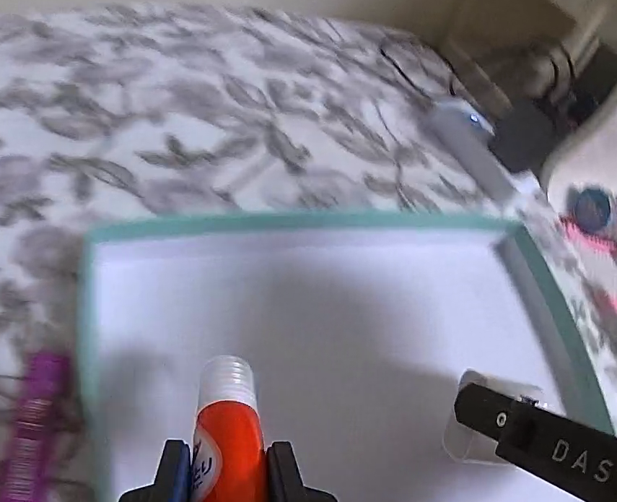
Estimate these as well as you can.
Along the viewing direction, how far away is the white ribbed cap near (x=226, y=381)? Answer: 12.4 cm
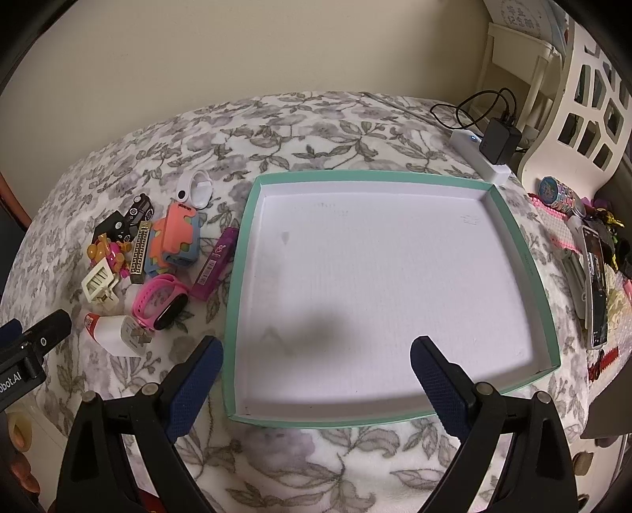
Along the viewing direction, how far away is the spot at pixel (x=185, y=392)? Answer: 6.9 cm
